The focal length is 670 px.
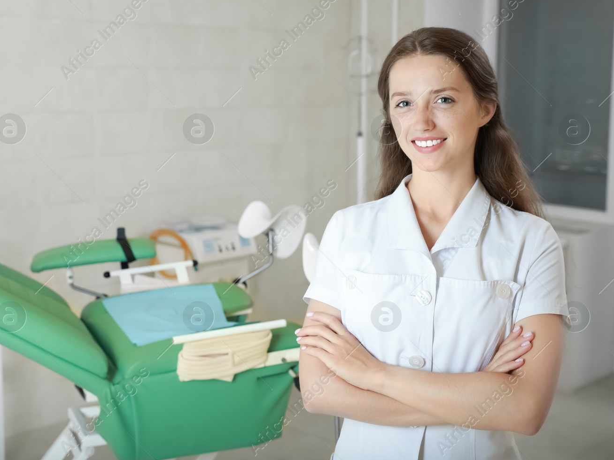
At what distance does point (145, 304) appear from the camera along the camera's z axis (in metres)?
2.37

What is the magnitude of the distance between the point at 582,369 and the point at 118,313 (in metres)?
2.39

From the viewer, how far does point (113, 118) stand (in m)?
3.17

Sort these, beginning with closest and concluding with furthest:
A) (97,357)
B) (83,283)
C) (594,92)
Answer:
(97,357), (83,283), (594,92)

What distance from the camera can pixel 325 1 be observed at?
3.99m

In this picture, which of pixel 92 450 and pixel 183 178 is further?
pixel 183 178

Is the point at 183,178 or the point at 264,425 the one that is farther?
the point at 183,178

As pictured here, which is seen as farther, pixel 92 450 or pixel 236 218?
pixel 236 218

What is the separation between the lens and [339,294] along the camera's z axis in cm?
141

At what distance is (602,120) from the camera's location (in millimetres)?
3617

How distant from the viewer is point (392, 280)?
1350 millimetres

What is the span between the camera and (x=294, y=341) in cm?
216

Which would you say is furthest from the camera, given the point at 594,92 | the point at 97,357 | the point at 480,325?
the point at 594,92

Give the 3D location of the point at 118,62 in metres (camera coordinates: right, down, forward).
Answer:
(-0.90, -0.80, 3.15)

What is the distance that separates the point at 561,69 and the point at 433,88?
2.74 meters

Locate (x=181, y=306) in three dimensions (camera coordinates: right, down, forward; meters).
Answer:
(-0.44, 0.27, 2.34)

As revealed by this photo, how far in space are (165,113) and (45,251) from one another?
114 centimetres

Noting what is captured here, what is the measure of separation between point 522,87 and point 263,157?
1.57 m

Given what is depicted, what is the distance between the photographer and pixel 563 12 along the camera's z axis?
12.1 feet

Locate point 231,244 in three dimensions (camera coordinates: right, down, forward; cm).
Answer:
(-37, 7, 330)

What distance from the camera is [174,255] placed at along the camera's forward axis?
315 centimetres

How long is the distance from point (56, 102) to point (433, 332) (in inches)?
89.5

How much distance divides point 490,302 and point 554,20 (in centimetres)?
292
